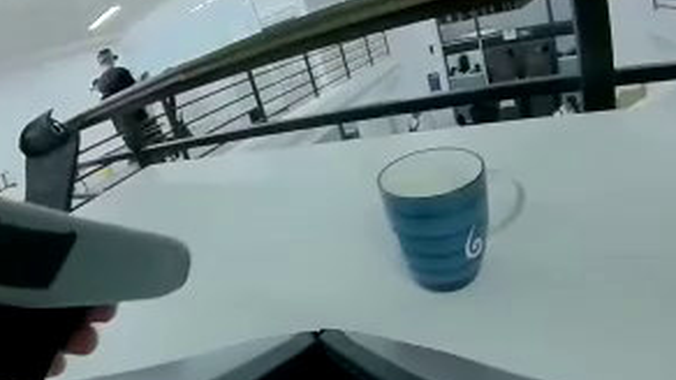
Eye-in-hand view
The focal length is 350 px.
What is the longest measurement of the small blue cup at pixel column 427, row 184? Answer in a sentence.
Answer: Along its longest axis, the small blue cup at pixel column 427, row 184 measures 108 millimetres.
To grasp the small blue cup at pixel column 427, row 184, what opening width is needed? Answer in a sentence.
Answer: To grasp the small blue cup at pixel column 427, row 184, the gripper must open about 68 millimetres.
